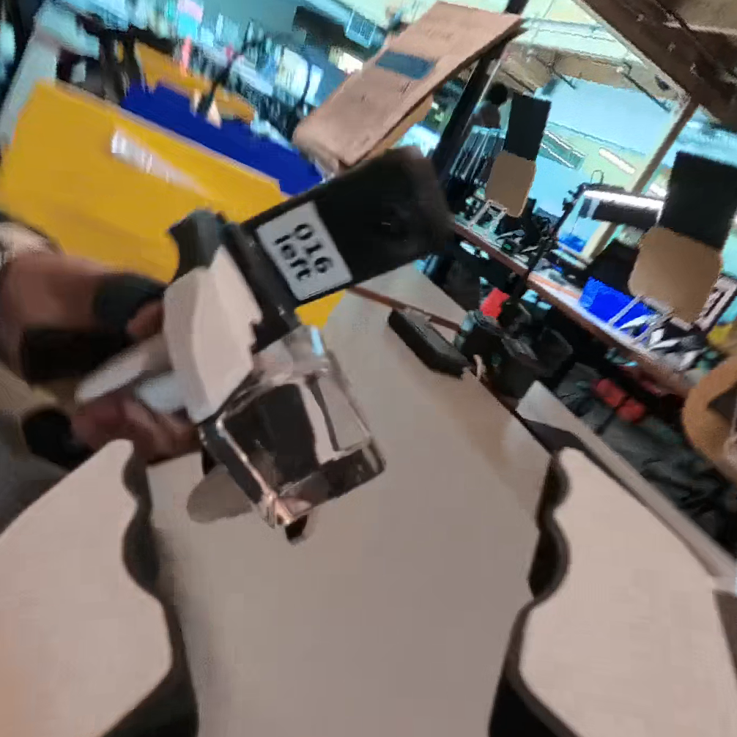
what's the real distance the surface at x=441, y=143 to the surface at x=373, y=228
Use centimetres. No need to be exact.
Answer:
161 centimetres
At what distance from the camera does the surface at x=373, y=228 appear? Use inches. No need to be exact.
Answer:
11 inches
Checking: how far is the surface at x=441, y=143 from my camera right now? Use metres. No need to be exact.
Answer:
1.78 metres
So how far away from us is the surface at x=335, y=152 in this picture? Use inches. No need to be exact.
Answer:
52 inches
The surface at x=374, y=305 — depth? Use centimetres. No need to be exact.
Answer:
88 centimetres
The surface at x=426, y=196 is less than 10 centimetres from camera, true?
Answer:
No
